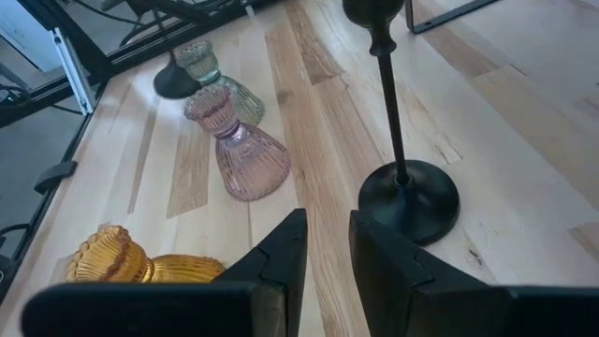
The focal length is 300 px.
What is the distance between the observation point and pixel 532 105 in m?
0.237

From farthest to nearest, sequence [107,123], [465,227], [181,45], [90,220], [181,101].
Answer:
1. [181,45]
2. [107,123]
3. [181,101]
4. [90,220]
5. [465,227]

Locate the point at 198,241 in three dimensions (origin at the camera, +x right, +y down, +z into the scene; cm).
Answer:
(-8.9, 6.2, 26.8)

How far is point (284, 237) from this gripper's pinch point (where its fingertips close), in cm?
3.1

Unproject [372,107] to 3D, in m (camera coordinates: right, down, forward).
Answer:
(0.071, -0.061, 0.297)

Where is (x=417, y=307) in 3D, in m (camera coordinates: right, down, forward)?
(0.023, 0.026, 0.058)

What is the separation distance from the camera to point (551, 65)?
0.254 metres

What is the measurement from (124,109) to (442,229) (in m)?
0.488

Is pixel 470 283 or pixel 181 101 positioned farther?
pixel 181 101

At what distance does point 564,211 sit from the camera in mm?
185

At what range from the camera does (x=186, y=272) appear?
0.687ft

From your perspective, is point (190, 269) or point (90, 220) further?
point (90, 220)

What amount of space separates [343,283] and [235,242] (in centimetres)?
9.8

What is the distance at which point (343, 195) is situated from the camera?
0.246m

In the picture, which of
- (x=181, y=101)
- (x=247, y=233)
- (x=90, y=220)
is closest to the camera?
(x=247, y=233)

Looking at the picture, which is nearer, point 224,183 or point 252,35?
point 224,183

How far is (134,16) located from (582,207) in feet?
2.895

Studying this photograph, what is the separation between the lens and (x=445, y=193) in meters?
0.204

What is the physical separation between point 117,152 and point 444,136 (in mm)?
398

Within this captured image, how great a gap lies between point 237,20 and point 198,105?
1.278 feet

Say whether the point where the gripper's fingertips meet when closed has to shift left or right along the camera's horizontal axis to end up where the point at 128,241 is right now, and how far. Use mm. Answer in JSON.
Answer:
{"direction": "left", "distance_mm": 109}

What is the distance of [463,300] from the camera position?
0.045 m

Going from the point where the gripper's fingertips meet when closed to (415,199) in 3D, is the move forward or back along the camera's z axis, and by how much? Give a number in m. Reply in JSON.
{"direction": "forward", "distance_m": 0.092}

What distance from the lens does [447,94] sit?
27.4 centimetres

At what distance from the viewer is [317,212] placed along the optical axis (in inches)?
9.61

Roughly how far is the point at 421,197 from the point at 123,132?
41.9cm

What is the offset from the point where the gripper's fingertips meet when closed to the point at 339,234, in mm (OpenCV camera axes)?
(18, 29, 118)
